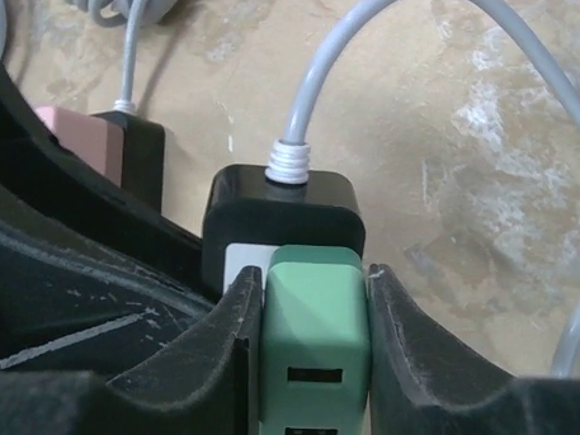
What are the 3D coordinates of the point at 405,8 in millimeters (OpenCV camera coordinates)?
(58, -104, 271)

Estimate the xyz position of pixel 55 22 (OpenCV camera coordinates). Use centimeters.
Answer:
(-16.6, -13.9, 40.0)

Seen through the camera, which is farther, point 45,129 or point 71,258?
point 45,129

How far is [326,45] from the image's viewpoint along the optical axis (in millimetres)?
173

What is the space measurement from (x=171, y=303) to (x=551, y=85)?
175 mm

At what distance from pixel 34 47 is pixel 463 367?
1.367ft

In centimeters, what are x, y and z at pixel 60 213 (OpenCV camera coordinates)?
(-7.5, -0.1, 18.4)

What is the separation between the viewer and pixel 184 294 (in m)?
0.162

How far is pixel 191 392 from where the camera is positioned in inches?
2.59

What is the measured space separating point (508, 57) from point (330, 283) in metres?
0.168

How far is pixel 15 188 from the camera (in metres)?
0.178

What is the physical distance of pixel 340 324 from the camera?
0.121 m

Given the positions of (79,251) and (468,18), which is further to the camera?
(468,18)

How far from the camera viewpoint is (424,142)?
0.847 ft

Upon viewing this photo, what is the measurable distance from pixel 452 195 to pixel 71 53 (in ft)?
0.929

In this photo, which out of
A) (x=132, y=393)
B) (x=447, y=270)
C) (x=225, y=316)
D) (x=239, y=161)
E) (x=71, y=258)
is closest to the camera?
(x=132, y=393)

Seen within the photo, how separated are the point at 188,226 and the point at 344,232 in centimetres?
17.6

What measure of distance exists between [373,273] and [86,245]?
0.253 ft

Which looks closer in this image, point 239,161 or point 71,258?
point 71,258

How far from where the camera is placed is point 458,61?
254 mm

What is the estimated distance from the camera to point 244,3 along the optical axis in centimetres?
32.0

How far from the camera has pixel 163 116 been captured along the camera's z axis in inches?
13.38

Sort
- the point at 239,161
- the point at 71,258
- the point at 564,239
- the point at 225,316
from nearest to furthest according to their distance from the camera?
the point at 225,316
the point at 71,258
the point at 564,239
the point at 239,161
